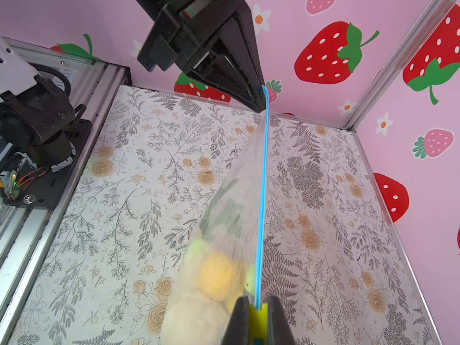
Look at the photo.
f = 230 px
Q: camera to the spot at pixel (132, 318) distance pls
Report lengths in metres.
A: About 0.36 metres
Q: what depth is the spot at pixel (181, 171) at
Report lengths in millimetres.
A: About 527 millimetres
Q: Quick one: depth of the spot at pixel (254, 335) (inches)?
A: About 3 inches
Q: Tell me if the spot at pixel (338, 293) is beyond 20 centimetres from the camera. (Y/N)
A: Y
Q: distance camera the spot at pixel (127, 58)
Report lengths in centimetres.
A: About 67 centimetres
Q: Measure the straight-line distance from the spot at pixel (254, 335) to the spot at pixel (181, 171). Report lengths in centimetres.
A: About 46 centimetres
